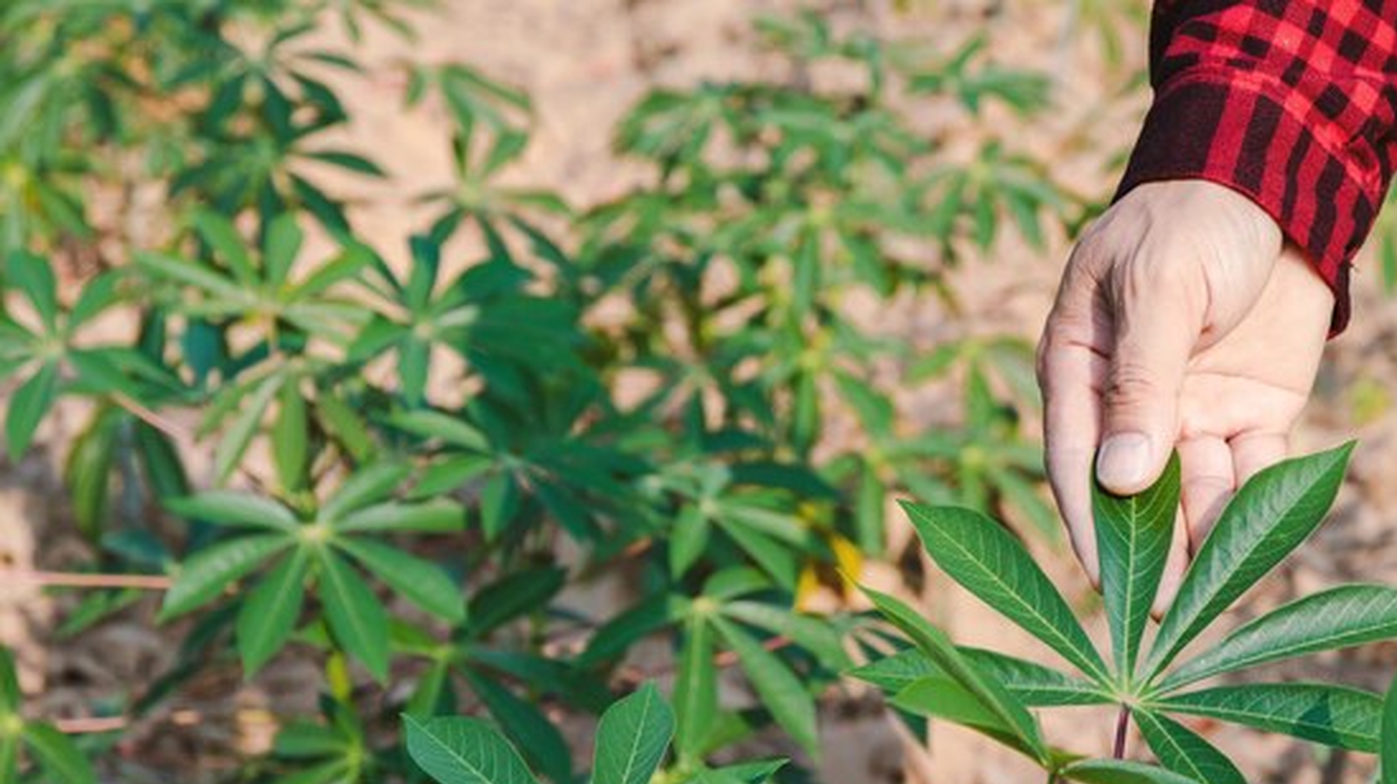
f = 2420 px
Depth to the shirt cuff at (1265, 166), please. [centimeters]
115.5 centimeters

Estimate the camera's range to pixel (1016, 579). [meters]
0.984 meters

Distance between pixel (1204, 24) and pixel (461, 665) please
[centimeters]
56.2 centimeters

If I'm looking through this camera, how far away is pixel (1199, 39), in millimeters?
1186 millimeters

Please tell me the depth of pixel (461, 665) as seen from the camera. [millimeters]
1417 millimeters

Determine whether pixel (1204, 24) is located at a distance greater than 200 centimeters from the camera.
no

